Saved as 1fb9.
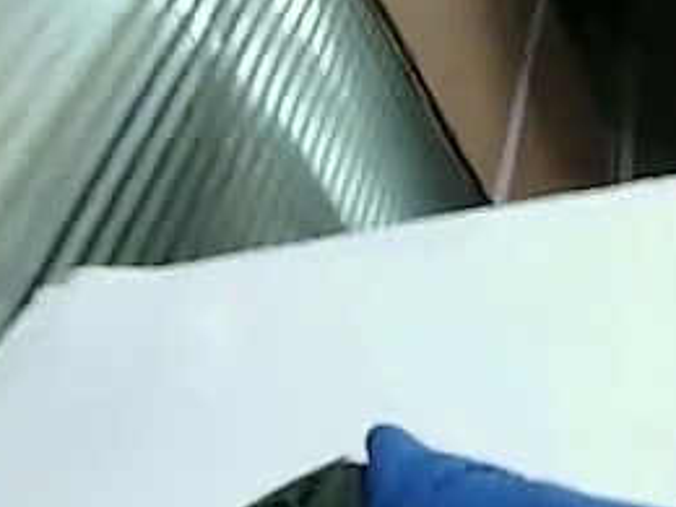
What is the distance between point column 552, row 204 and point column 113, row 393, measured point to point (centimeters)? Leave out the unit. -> 25.4
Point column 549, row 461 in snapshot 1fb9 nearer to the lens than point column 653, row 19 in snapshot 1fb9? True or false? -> True.
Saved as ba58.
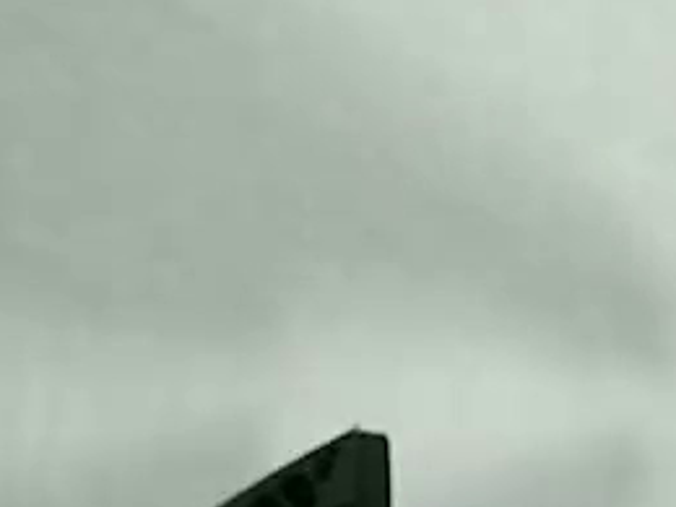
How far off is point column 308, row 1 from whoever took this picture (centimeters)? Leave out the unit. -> 12.7
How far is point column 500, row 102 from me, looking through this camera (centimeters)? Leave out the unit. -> 12.9
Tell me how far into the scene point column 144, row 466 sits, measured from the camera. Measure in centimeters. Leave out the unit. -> 14.4
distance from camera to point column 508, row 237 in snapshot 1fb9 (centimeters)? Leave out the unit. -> 59.3
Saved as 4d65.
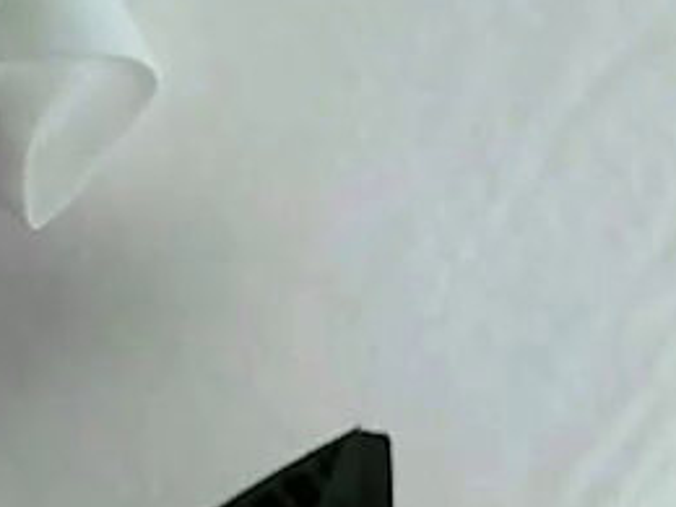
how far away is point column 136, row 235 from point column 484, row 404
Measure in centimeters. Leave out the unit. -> 6.9
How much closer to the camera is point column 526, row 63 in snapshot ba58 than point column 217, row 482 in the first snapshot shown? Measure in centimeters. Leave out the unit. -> 42.7
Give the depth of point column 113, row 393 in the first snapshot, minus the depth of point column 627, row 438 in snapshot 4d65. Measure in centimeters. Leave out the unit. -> 42.6
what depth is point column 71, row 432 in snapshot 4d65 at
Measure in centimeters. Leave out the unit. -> 22.1
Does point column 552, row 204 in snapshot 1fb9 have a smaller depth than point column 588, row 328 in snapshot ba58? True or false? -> False.
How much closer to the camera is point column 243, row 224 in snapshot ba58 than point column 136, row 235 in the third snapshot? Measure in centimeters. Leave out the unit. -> 7.4
